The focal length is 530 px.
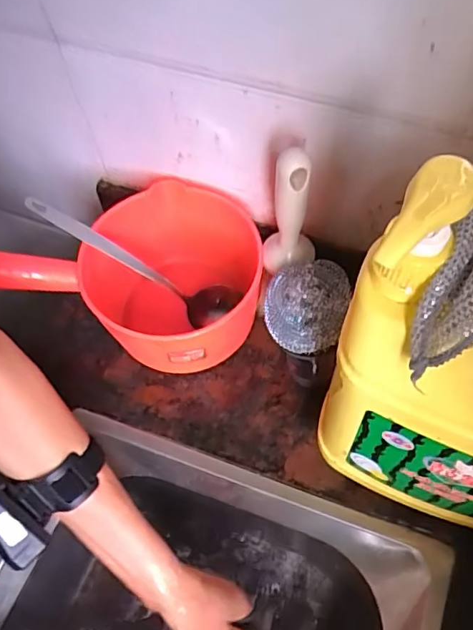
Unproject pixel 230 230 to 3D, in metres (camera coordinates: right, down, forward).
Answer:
(-0.005, -0.084, 0.543)

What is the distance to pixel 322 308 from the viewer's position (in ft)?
1.484

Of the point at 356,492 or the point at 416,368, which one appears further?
the point at 356,492

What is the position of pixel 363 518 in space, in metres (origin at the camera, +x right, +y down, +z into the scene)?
(0.118, 0.189, 0.472)

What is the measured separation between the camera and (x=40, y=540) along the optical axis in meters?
0.382

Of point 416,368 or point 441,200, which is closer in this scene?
point 441,200

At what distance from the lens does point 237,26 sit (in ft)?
1.240

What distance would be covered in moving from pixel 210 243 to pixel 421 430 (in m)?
0.325

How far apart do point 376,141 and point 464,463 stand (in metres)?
0.257

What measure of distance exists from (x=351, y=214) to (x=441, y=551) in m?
0.320

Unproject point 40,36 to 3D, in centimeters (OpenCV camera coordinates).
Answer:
(-17.0, -24.0, 48.4)

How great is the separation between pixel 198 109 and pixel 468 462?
361 mm

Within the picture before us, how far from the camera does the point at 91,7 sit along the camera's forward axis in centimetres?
44.0

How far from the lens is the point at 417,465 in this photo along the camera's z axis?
0.354 metres

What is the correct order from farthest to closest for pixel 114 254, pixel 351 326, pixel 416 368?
pixel 114 254 → pixel 351 326 → pixel 416 368

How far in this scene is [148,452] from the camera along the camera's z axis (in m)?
0.521

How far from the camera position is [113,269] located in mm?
539

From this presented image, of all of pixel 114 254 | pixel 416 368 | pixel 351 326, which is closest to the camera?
pixel 416 368

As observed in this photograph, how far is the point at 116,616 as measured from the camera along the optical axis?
0.584 m

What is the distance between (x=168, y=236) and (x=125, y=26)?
0.198 metres

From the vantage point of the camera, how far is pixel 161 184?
0.542m

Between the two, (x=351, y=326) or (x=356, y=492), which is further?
(x=356, y=492)
